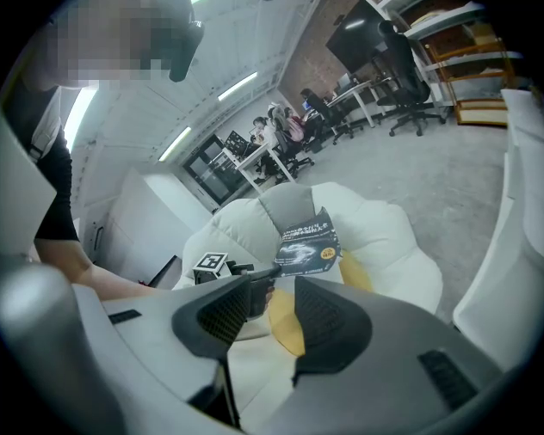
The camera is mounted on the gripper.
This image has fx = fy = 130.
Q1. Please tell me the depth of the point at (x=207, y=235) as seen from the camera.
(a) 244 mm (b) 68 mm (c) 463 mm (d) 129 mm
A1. c

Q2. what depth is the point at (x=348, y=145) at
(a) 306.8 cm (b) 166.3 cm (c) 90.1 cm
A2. b

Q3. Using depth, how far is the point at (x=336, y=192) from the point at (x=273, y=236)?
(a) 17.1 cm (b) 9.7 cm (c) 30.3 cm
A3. c

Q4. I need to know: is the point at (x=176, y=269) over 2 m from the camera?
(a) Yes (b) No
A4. a

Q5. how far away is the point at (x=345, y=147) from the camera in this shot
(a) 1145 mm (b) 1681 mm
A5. b

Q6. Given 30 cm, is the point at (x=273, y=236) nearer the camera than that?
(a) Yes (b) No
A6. b

